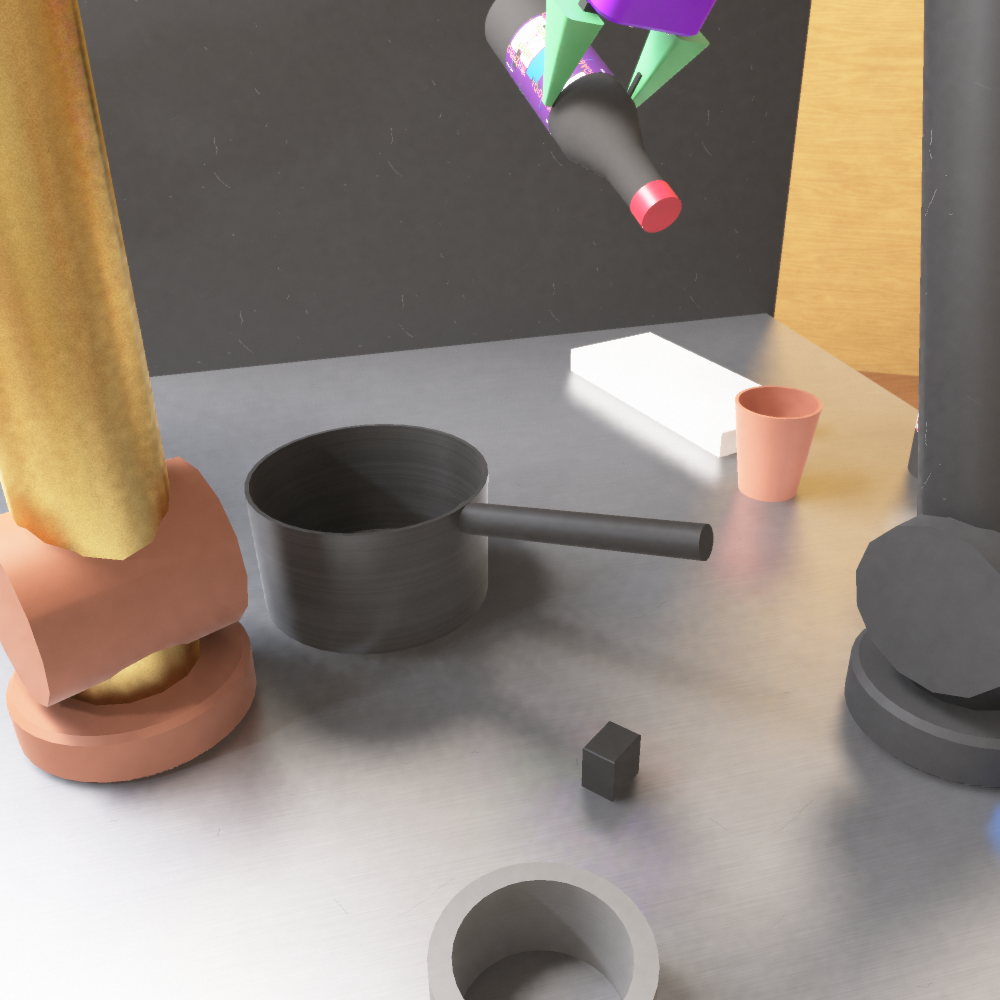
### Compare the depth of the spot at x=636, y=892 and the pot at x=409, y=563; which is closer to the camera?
The spot at x=636, y=892.

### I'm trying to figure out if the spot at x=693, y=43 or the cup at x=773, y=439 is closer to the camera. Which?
It's the spot at x=693, y=43.

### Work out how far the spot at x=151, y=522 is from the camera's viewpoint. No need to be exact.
548 mm, roughly.

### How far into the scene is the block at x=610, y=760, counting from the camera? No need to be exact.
Roughly 541 mm.

